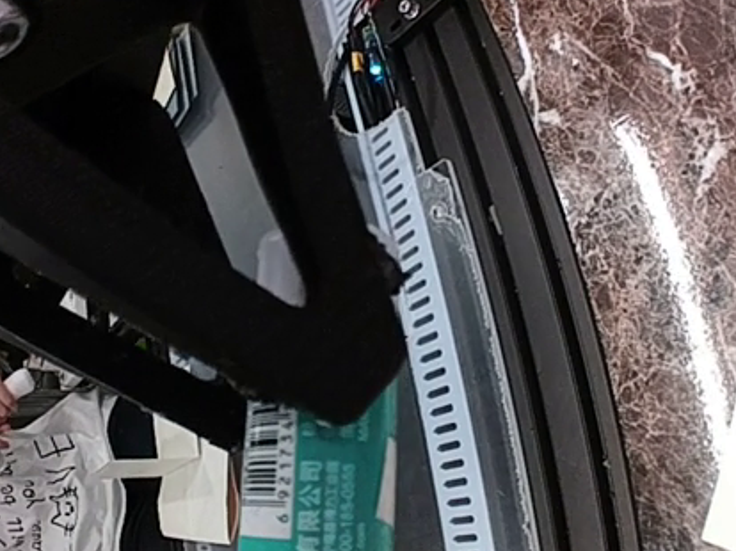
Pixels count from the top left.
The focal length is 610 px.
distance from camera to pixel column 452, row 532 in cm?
roughly 33.3 centimeters

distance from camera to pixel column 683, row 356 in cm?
roughly 24.3 centimeters

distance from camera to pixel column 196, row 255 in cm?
roughly 6.9 centimeters

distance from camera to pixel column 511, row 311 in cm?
roughly 31.9 centimeters

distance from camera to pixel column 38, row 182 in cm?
roughly 5.8 centimeters

